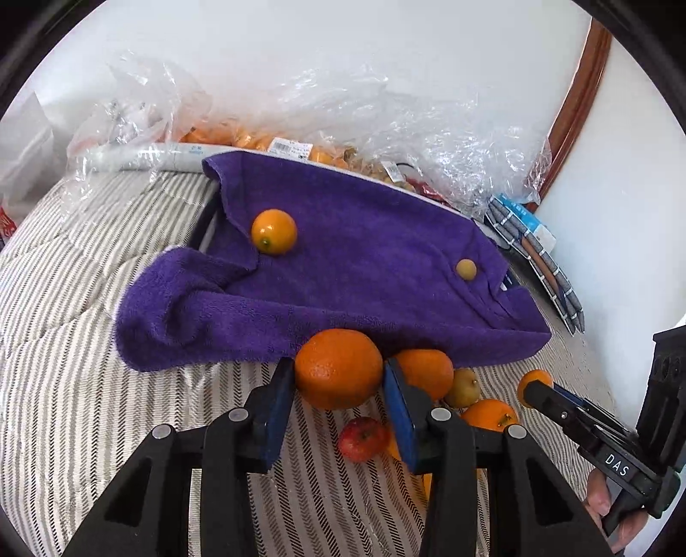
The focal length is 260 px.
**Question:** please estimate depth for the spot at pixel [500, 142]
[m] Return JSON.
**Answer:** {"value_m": 0.299}

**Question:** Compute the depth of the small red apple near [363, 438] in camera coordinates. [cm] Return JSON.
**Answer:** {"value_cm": 10.9}

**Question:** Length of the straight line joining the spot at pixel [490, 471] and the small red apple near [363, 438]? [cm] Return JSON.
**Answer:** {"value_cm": 6.2}

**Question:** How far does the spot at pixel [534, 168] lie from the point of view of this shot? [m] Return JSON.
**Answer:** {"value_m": 0.279}

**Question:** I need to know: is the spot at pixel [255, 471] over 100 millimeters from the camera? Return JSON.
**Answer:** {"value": false}

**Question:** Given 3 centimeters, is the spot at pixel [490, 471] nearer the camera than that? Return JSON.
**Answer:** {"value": false}

